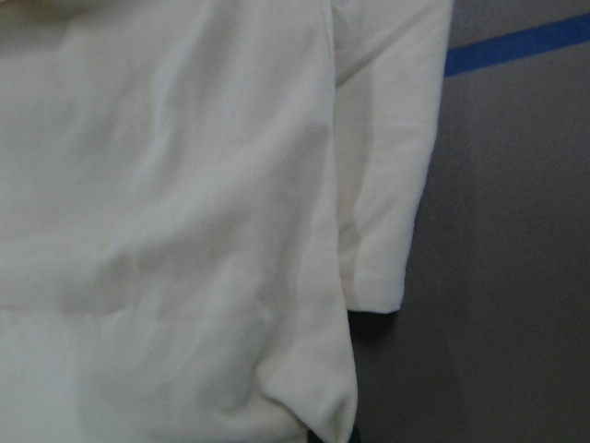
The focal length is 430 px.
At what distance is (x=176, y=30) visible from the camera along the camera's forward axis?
165mm

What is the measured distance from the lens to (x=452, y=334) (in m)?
0.151

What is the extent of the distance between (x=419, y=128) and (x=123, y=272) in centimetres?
12.0

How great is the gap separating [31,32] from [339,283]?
0.166 meters

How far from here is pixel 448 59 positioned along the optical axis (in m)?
0.158

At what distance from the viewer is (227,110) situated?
0.160m

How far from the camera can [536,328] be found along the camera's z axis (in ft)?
0.482

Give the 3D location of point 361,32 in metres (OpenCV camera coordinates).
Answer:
(0.024, -0.069, 0.158)

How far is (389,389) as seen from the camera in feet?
0.500

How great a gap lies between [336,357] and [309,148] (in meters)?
0.074

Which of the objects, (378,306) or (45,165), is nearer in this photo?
(378,306)

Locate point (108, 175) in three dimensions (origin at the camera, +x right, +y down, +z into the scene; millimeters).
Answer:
(-73, -17, 167)

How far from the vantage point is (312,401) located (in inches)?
5.68

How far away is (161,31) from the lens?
16.7 centimetres

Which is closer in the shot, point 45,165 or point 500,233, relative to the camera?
point 500,233

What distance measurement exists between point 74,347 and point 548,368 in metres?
0.171

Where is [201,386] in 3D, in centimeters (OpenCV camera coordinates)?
(-3.3, 5.8, 14.8)

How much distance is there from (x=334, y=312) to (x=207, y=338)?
0.148ft

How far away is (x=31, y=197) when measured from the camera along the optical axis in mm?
172
